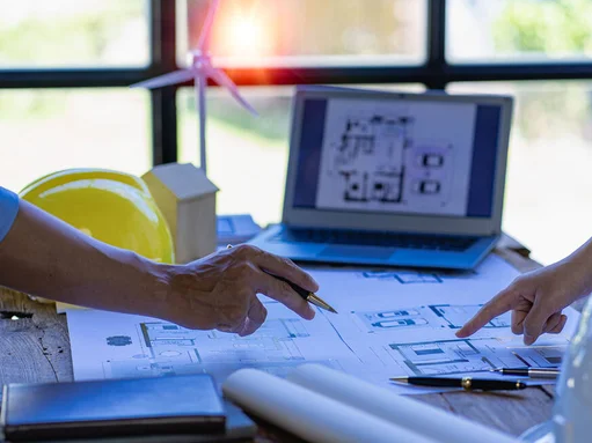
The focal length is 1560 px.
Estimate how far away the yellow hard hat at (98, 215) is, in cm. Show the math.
Edges: (19, 194), (173, 249)
Real span across the view ≈ 19.9 cm
Apparent span = √((173 - 19)² + (249 - 194)²) = 164 px
Distance from the camera = focal length · real span / apparent span = 1560 · 19.9 / 164 = 189.3 cm
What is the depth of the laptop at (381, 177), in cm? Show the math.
Edges: (250, 242), (498, 240)
Real span across the view ≈ 34.8 cm
Apparent span = √((498 - 250)² + (242 - 240)²) = 248 px
Distance from the camera = focal length · real span / apparent span = 1560 · 34.8 / 248 = 218.9 cm
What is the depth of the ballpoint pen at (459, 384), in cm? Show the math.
Edges: (391, 379), (527, 386)
Real span across the view ≈ 13.6 cm
Apparent span = √((527 - 391)² + (386 - 379)²) = 136 px
Distance from the camera = focal length · real span / apparent span = 1560 · 13.6 / 136 = 156.0 cm
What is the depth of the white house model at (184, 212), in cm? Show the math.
Edges: (172, 162), (208, 254)
Real span across the view ≈ 12.9 cm
Apparent span = √((208 - 172)² + (254 - 162)²) = 99 px
Distance from the camera = focal length · real span / apparent span = 1560 · 12.9 / 99 = 203.3 cm
